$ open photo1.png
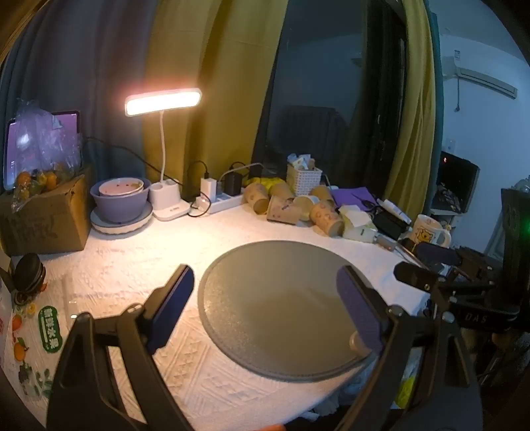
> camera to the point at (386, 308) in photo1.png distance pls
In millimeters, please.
71 millimeters.
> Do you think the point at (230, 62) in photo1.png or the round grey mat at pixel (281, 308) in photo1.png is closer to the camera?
The round grey mat at pixel (281, 308) in photo1.png.
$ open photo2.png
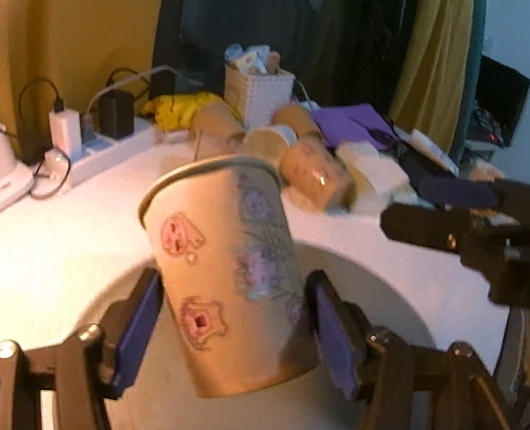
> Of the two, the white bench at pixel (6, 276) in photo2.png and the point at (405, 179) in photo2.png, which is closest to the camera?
The white bench at pixel (6, 276) in photo2.png.
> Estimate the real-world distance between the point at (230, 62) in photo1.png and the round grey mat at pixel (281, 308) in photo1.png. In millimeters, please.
584 millimeters.
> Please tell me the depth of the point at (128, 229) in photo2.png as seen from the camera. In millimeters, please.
289 millimeters.
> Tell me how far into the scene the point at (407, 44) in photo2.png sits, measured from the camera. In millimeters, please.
872 millimeters.
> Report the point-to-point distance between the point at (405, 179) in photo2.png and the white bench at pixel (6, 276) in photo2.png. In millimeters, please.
459 millimeters.
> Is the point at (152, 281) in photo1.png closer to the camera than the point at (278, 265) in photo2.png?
Nope.
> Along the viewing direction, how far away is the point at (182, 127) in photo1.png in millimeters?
459 millimeters.
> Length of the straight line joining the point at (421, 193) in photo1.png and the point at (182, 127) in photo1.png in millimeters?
1294 millimeters.
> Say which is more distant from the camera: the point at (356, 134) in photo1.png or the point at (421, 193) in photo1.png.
The point at (356, 134) in photo1.png.
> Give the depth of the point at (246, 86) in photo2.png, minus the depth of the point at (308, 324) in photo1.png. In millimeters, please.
192 millimeters.
